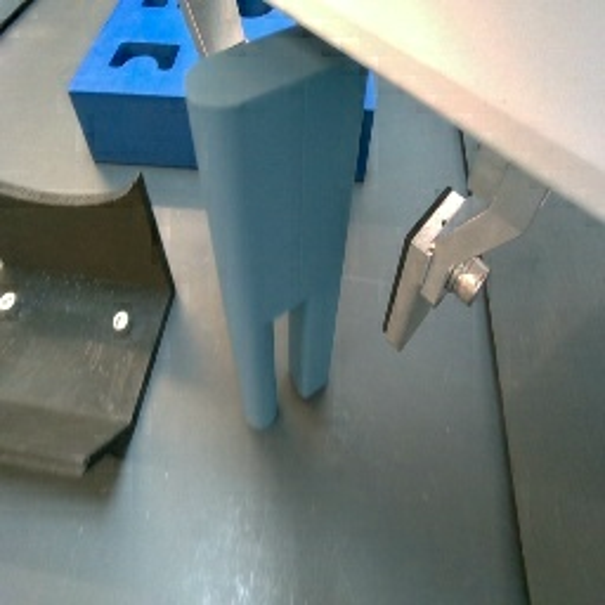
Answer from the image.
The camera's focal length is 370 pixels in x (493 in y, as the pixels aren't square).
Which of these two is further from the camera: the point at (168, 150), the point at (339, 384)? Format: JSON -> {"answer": "point at (168, 150)"}
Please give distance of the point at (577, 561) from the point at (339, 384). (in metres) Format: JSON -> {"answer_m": 0.125}
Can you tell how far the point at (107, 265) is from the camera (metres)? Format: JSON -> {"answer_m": 0.236}
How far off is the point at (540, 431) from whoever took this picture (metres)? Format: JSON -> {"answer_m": 0.191}
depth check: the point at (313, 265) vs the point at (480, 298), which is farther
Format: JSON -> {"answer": "point at (480, 298)"}
